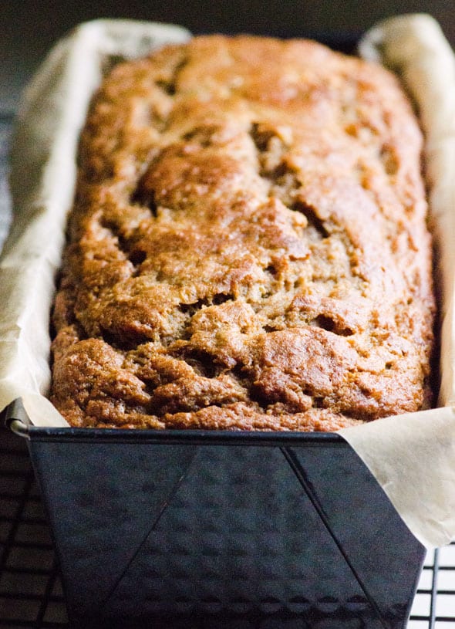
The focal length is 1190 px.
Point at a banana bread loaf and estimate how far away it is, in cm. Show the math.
Location: (245, 245)
Opposite edges: (180, 427), (313, 42)
Size in the image = √((313 - 180)² + (427 - 42)²) = 407 px
Real size ≈ 13.0 cm
Distance = focal length × real size / size in the image = 1190 × 13.0 / 407 = 38.0 cm
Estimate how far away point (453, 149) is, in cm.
43.2
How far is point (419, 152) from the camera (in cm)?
44.1
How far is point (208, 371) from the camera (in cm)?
34.4
